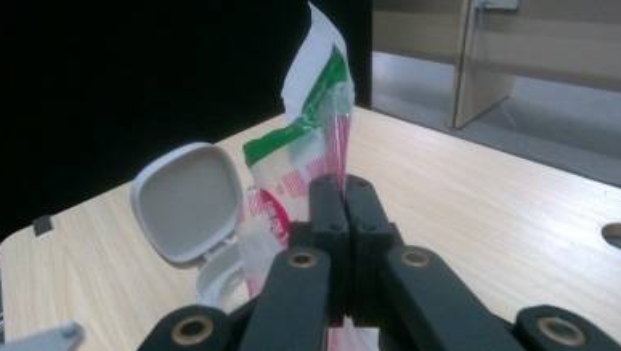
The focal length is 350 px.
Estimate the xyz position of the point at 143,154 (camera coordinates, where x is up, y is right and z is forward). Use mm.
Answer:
(55, -438, 906)

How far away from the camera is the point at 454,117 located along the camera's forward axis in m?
1.840

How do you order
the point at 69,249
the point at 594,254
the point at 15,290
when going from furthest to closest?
the point at 69,249, the point at 15,290, the point at 594,254

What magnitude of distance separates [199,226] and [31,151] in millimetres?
733

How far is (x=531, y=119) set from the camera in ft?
6.120

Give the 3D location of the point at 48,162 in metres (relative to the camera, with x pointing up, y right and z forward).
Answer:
(0.029, -0.592, 0.773)

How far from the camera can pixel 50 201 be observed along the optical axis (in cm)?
80.2

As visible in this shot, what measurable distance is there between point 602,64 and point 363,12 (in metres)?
0.909

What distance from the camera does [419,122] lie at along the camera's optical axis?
1.963m

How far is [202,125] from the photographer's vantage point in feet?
3.242

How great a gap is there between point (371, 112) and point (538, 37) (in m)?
1.209

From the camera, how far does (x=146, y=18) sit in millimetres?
797

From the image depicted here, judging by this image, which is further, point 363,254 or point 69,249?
point 69,249

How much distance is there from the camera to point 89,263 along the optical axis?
0.403m

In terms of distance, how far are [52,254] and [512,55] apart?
1.752 m

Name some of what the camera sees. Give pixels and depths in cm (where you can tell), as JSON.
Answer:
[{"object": "lid", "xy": [185, 202], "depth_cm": 23.0}, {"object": "bag", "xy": [310, 137]}]

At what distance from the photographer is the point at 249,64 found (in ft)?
3.328

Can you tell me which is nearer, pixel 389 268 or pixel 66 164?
pixel 389 268
